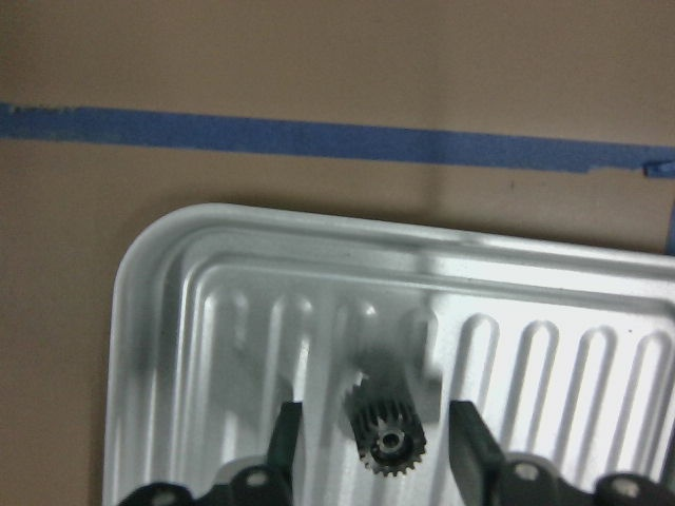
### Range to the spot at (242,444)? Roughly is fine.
By my estimate, the spot at (242,444) is 16 cm from the camera.

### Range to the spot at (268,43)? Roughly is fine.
By my estimate, the spot at (268,43) is 14 cm from the camera.

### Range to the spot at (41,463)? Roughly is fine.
By my estimate, the spot at (41,463) is 16 cm from the camera.

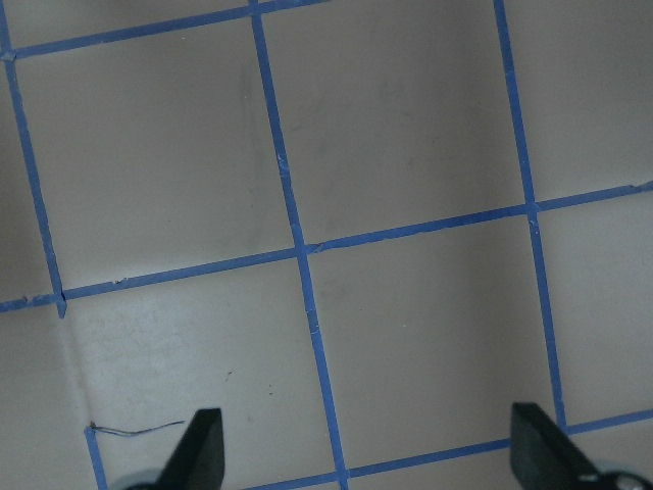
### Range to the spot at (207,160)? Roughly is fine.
By my estimate, the spot at (207,160) is 47 cm from the camera.

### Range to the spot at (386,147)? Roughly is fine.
By my estimate, the spot at (386,147) is 47 cm from the camera.

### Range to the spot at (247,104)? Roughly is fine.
By my estimate, the spot at (247,104) is 47 cm from the camera.

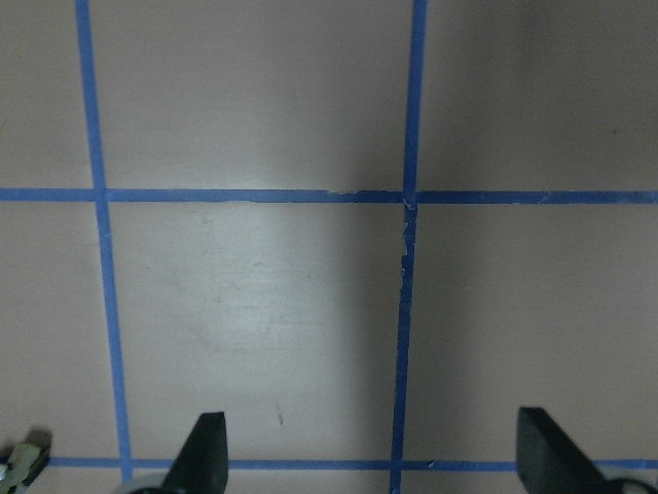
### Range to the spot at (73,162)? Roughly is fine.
By my estimate, the spot at (73,162) is 36 cm from the camera.

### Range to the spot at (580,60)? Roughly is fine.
By my estimate, the spot at (580,60) is 34 cm from the camera.

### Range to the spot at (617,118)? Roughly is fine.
By my estimate, the spot at (617,118) is 35 cm from the camera.

